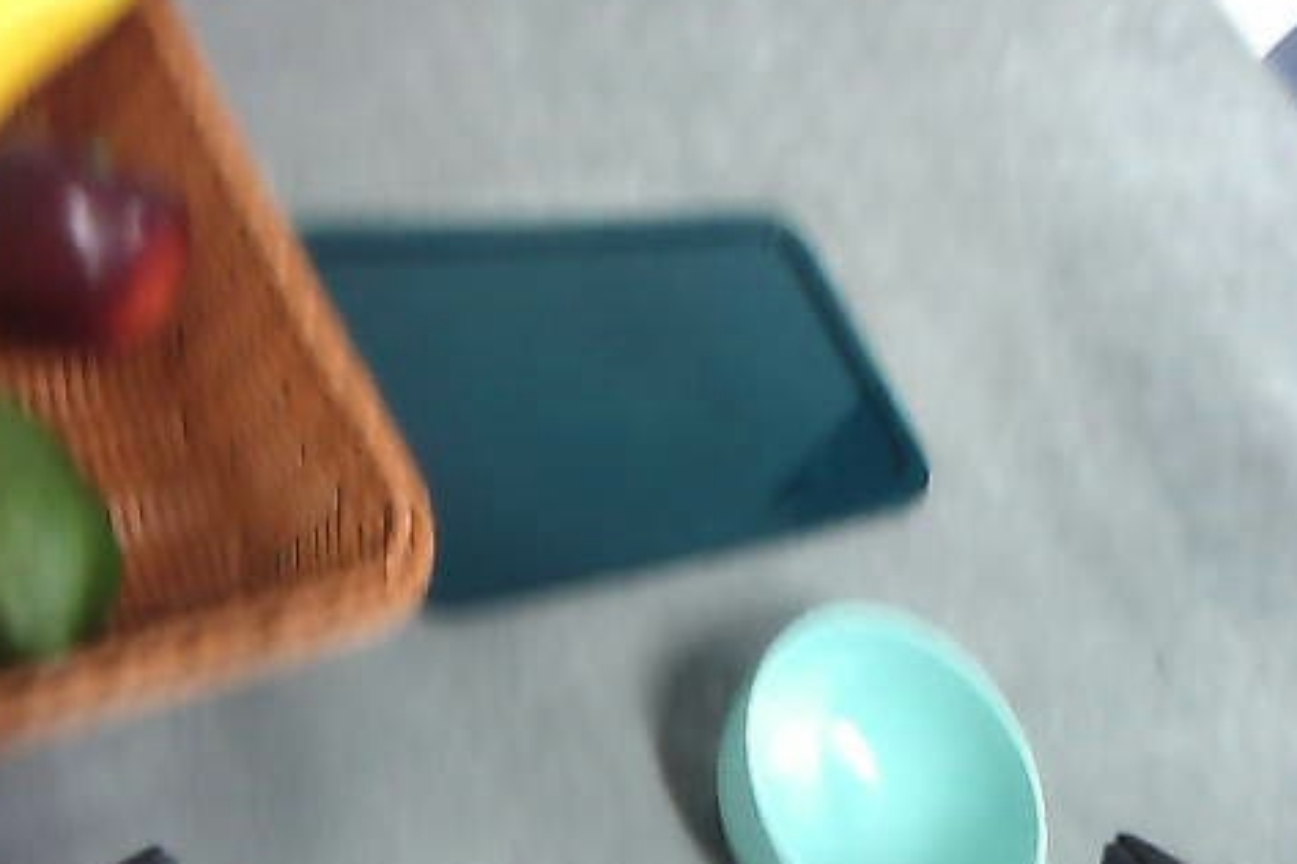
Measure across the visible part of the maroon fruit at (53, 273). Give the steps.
Physical span ≈ 5.5 cm
Edge pixels: (27, 341), (96, 165)
Span in pixels = √((96 − 27)² + (341 − 165)²) = 189 px
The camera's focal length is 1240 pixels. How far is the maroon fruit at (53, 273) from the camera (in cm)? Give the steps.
Depth = focal length × physical span ÷ span in pixels = 1240 × 5.5 ÷ 189 = 36.1 cm
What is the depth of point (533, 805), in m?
0.41
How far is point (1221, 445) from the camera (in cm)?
70.8
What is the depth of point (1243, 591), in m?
0.65
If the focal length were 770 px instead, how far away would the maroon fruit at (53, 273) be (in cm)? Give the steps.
Depth = focal length × physical span ÷ span in pixels = 770 × 5.5 ÷ 189 = 22.4 cm
